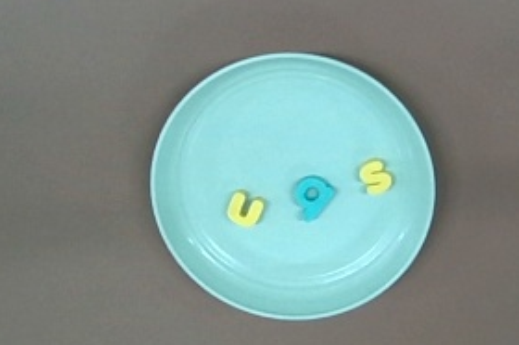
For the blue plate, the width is 200 mm.
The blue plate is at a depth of 522 mm.
